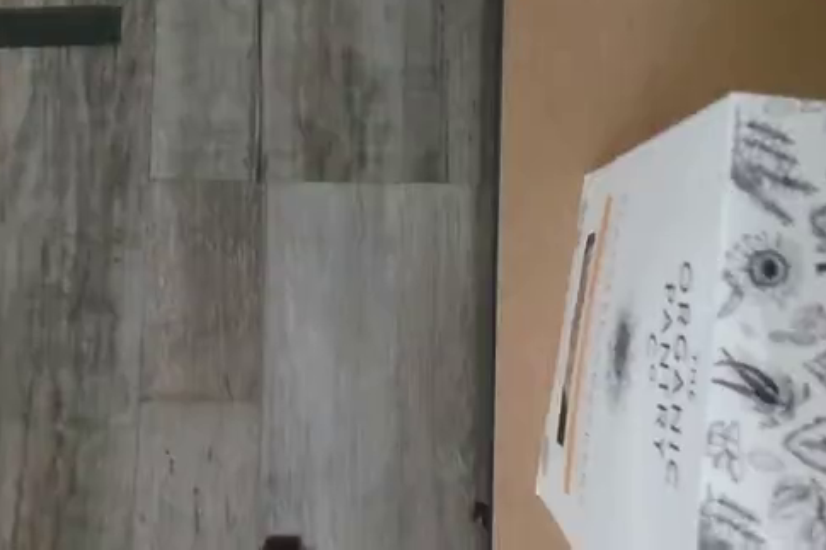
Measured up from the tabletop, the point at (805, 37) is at 0.0cm.
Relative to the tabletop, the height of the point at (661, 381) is 15.3cm.
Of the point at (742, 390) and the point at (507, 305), the point at (507, 305) is lower.
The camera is 39.1cm above the tabletop.
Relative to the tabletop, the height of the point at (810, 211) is 18.5cm.
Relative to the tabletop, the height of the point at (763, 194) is 18.4cm.
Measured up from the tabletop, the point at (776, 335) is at 18.6cm.
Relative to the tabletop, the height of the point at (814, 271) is 18.6cm.
